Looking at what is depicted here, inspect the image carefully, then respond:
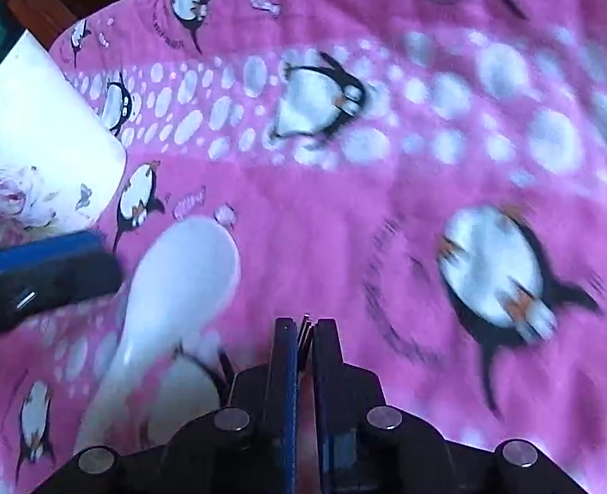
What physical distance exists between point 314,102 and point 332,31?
39 millimetres

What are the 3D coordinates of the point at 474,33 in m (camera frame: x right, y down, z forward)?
(0.069, -0.084, 0.149)

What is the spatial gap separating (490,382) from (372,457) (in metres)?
0.051

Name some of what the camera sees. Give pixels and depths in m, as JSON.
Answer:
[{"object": "white flowered holder cup", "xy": [30, 152], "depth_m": 0.202}]

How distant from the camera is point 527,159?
12.9cm

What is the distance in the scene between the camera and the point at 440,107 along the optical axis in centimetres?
15.6

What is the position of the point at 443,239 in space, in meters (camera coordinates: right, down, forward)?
(0.045, -0.002, 0.134)

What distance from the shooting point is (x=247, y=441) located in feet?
0.244

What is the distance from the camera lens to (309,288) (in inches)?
5.94

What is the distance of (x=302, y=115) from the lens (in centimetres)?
19.4

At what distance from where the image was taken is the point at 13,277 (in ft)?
0.393

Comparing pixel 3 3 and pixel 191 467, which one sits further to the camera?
pixel 3 3

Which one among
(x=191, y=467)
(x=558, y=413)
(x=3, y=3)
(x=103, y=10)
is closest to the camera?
(x=191, y=467)

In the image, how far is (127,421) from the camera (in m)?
0.160

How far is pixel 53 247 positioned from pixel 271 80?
0.138 metres

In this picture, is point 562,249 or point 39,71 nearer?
point 562,249

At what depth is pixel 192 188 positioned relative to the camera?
0.210 meters

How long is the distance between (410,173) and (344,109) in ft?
0.163
